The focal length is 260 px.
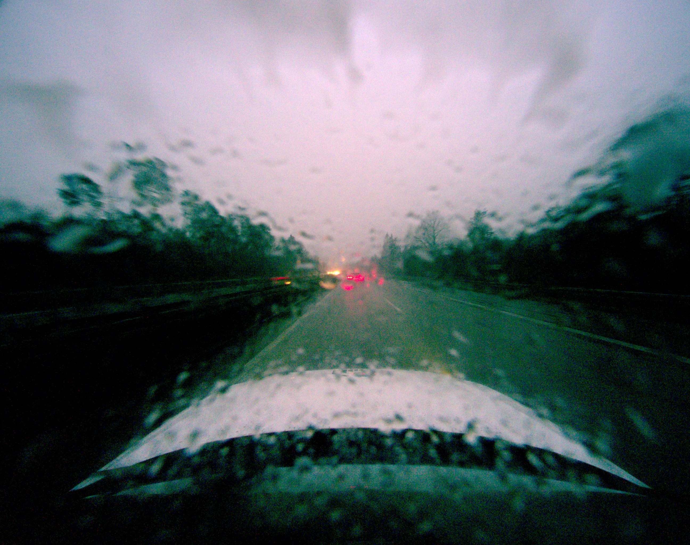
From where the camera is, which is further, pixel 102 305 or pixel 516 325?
pixel 516 325

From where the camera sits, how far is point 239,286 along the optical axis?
9.20 metres

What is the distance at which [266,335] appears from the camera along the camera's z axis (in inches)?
249

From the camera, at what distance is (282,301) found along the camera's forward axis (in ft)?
33.9

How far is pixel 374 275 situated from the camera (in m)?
52.3

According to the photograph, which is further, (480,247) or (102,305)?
(480,247)

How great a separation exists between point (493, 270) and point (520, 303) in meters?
2.75

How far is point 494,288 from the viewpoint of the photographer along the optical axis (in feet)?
60.3

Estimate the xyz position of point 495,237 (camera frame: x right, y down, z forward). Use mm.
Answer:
(10334, -2335, 18321)

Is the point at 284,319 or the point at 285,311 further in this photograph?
the point at 285,311

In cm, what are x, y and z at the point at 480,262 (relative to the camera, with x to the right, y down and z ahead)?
(952, -58, 1878)

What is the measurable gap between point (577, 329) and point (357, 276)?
64.1 ft

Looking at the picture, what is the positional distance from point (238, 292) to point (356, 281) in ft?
55.2

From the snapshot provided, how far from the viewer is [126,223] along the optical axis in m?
35.0

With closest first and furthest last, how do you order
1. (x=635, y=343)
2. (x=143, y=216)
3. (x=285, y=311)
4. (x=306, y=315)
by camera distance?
1. (x=635, y=343)
2. (x=306, y=315)
3. (x=285, y=311)
4. (x=143, y=216)

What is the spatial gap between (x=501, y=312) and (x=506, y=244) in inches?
184

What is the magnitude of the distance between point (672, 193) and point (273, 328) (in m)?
37.0

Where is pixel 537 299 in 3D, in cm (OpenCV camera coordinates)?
(988, 147, 1362)

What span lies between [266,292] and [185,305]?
4.23m

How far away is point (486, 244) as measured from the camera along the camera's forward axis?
18.6 metres

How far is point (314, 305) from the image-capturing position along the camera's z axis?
39.2 ft

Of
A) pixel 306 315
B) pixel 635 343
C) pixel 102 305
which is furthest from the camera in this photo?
pixel 306 315

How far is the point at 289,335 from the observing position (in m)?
6.47
